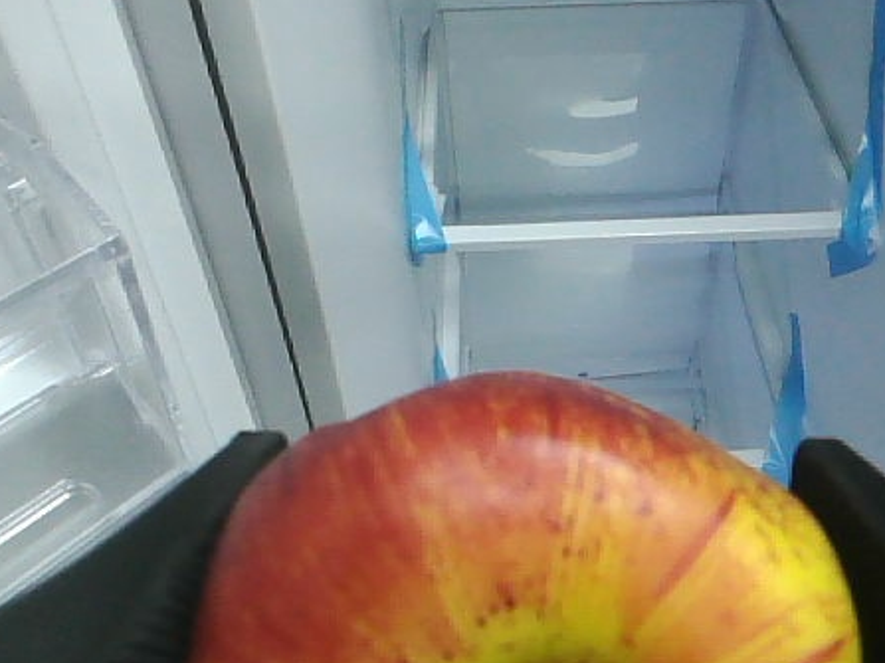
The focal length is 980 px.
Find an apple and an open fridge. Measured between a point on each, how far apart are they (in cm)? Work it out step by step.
Apple: pixel (529, 578), depth ≈ 7.6 cm
Open fridge: pixel (606, 115), depth ≈ 105.2 cm
Difference across the image ≈ 19.1 cm
Depth difference = 105.2 - 7.6 = 97.6 cm
Straight-line distance = √(difference across the image² + depth difference²) = √(19.1² + 97.6²) = 99.5 cm
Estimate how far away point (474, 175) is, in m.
1.065
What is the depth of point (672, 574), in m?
0.077
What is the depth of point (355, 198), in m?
0.481
